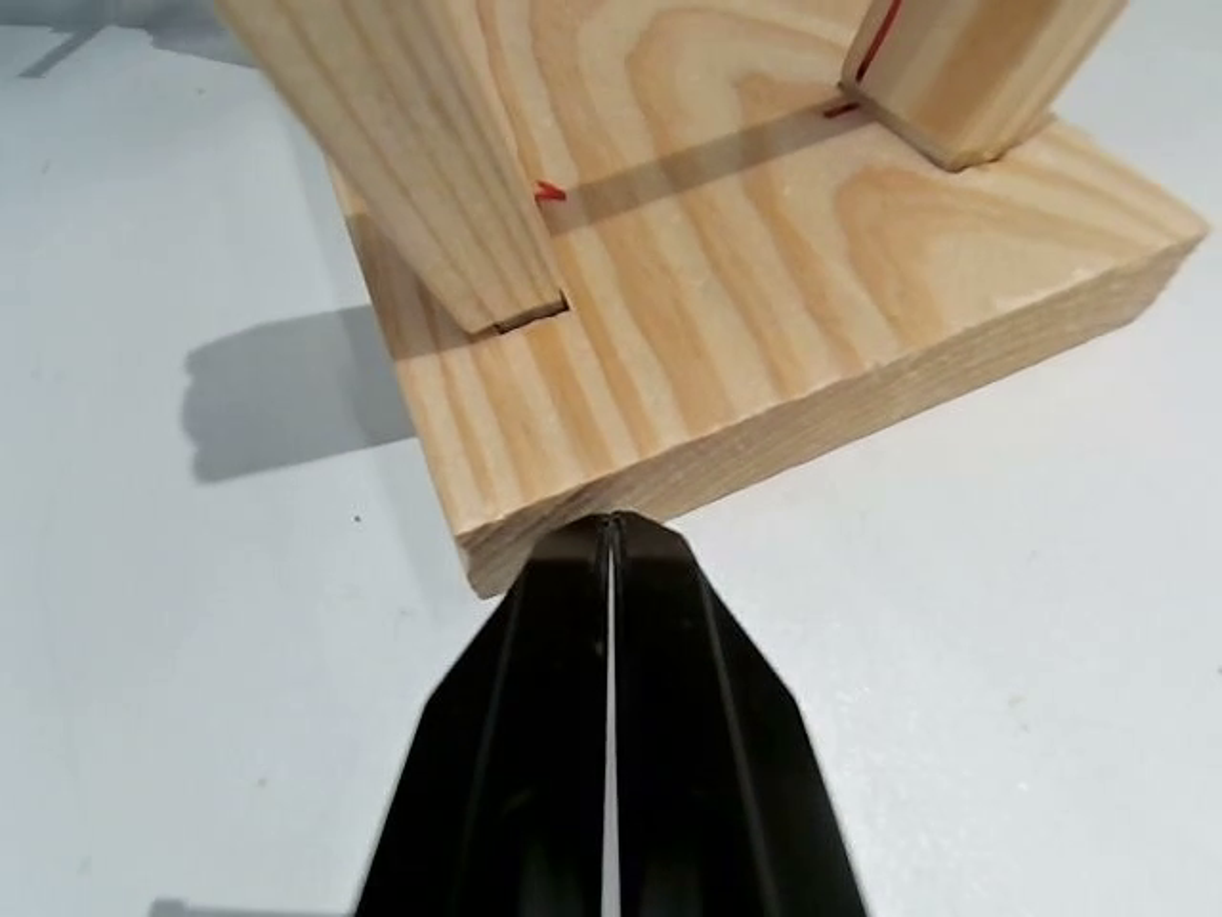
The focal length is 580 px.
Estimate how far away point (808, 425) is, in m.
0.110
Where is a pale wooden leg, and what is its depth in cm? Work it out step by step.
Position in the image: (375, 75)
Edges: (351, 181), (478, 86)
Apparent span = sqrt((478 - 351)^2 + (181 - 86)^2) = 159 px
True span: about 2.0 cm
Distance = focal length * true span / apparent span = 580 * 2.0 / 159 = 7.3 cm
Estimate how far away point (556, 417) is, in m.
0.101
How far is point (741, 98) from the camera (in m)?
0.136
